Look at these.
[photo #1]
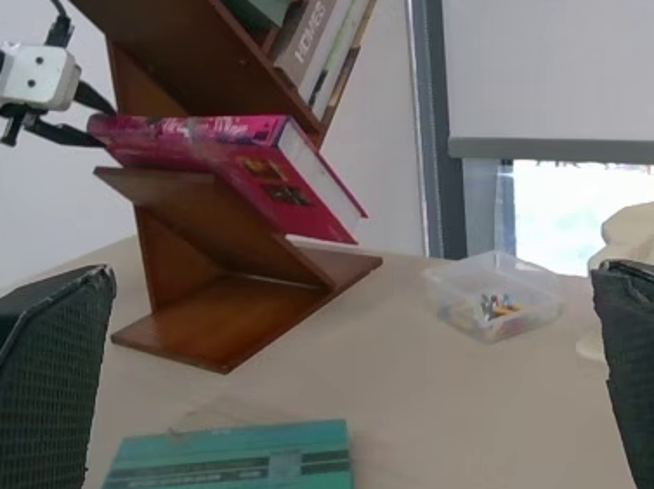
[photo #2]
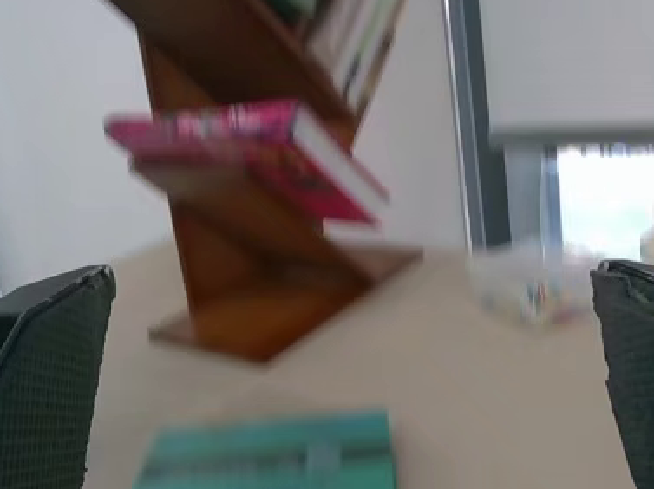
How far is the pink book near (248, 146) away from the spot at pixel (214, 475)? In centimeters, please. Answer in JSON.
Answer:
{"estimate_cm": 24.4}
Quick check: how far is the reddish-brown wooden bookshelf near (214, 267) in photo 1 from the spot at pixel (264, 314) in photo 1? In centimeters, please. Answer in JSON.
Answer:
{"estimate_cm": 13.3}
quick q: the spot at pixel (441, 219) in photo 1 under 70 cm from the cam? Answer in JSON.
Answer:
{"estimate": false}
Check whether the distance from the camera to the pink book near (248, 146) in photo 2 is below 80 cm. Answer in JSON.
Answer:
{"estimate": true}
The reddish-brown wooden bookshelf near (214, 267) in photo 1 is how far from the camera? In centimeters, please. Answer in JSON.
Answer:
{"estimate_cm": 80.4}
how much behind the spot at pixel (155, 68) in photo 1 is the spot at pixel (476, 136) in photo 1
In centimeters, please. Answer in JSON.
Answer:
{"estimate_cm": 30.0}
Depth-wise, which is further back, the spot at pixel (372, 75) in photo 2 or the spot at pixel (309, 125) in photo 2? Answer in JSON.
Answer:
{"estimate": "spot at pixel (372, 75) in photo 2"}
